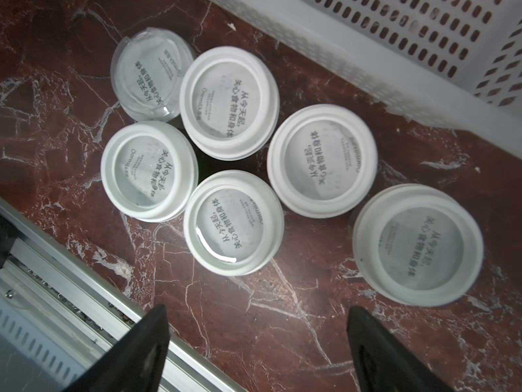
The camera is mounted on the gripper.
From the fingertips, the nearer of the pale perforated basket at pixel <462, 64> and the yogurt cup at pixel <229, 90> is the yogurt cup.
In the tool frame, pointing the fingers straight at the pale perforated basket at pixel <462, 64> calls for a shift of 178 mm right and 95 mm up.
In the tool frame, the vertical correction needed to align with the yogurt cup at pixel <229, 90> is 78 mm up.
